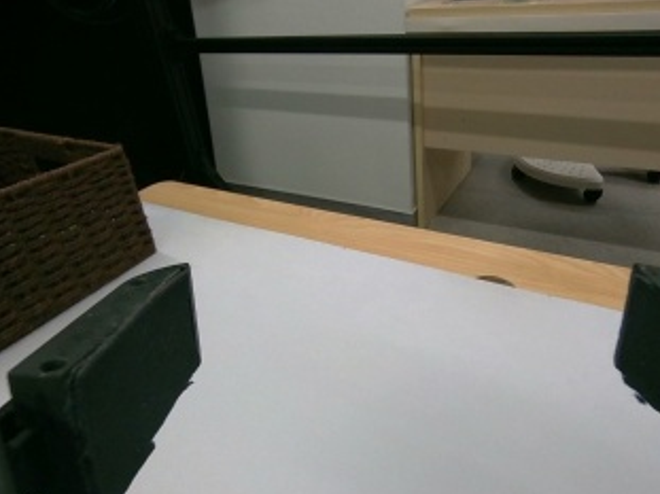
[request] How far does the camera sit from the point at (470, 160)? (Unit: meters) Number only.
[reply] 2.02
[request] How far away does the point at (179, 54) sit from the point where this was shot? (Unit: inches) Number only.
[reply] 56
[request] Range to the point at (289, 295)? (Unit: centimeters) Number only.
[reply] 42
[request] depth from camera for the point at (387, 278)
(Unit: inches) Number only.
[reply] 17
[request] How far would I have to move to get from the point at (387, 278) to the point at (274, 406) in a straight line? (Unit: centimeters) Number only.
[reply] 16
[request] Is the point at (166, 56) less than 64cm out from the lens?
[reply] no
